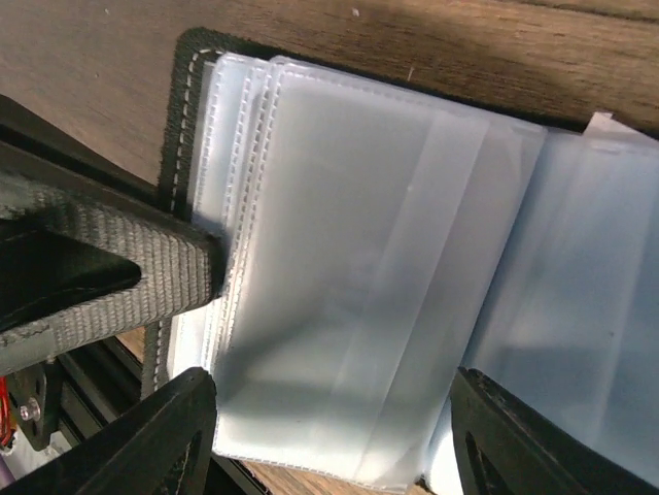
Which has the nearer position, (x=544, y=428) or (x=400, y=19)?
(x=544, y=428)

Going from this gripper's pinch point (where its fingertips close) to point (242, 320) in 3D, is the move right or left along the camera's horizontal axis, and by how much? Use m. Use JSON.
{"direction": "left", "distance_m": 0.020}

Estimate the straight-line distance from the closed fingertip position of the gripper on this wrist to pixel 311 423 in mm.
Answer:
11

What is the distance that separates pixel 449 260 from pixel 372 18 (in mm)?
71

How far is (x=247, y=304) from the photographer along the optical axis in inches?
3.47

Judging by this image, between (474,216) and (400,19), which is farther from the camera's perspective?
(400,19)

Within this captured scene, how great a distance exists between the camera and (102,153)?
197 mm

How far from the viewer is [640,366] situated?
0.272 feet

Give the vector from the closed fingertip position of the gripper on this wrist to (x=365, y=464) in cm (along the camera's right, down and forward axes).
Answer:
(0.8, 2.1, 0.7)

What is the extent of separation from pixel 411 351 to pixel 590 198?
0.167 feet

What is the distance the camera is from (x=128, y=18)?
0.173 metres

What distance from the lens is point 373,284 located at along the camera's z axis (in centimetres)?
8.9

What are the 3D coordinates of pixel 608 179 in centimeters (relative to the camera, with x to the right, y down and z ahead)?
(5.8, -1.4, 8.2)

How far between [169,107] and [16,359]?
0.061 m

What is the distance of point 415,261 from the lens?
88mm

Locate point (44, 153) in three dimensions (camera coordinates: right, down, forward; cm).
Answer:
(-6.5, -2.2, 9.1)

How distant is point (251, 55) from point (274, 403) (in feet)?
0.253

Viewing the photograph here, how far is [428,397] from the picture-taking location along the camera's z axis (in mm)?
98

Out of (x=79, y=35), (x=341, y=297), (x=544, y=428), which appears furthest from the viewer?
(x=79, y=35)

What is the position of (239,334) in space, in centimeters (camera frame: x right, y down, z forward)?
(-2.0, 2.0, 9.0)

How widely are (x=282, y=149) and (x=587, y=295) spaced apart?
0.072 m

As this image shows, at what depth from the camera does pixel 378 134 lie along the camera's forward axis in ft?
0.261

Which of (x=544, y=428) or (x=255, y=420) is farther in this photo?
(x=255, y=420)

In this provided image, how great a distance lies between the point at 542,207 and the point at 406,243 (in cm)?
3.2

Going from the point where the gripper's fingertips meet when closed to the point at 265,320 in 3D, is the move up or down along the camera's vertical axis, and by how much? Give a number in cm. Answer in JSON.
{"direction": "up", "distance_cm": 1.8}

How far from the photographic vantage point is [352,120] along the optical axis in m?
0.078

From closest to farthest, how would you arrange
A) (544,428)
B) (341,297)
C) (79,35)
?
(544,428)
(341,297)
(79,35)
